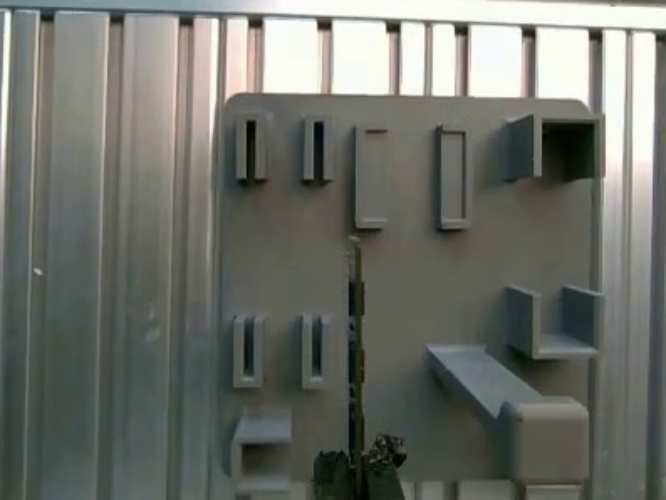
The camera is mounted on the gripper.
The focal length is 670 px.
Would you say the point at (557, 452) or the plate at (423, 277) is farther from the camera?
plate at (423, 277)
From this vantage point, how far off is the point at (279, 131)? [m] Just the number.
0.367
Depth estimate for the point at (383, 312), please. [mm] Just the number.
378
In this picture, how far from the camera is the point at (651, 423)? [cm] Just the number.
39.7
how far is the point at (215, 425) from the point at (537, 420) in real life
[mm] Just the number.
199
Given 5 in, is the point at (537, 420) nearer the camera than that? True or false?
False
